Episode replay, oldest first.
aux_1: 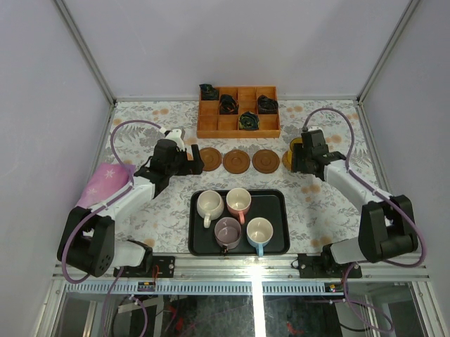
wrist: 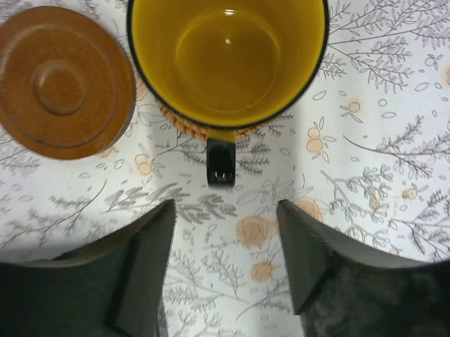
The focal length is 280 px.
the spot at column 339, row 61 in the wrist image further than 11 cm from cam Yes.
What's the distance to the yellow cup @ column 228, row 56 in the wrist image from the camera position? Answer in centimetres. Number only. 19.7
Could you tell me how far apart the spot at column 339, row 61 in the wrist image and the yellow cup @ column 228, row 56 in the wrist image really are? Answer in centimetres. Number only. 8.5
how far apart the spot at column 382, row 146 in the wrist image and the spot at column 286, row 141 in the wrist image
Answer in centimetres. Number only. 7.9
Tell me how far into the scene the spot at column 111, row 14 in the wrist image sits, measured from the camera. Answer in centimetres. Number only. 20.1
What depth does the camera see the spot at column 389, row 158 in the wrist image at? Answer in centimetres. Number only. 22.3
